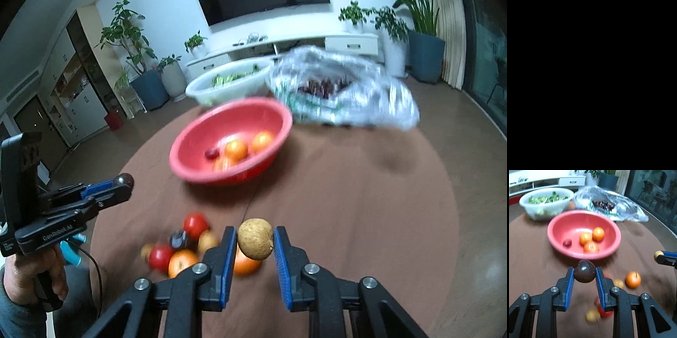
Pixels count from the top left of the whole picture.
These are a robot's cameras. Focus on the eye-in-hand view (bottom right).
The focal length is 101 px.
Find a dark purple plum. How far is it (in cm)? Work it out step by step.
Location: (585, 271)
Opposite edges: (584, 259), (584, 283)
Span in pixels = 283 − 259 = 24 px
Physical span ≈ 2.9 cm
Depth = focal length × physical span ÷ span in pixels = 101 × 2.9 ÷ 24 = 12.2 cm
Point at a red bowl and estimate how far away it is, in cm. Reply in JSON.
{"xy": [561, 221], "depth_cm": 32.0}
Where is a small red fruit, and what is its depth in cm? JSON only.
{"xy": [567, 242], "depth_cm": 29.4}
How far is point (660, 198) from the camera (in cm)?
179.6
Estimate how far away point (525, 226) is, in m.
0.362
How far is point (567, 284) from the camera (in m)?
0.088
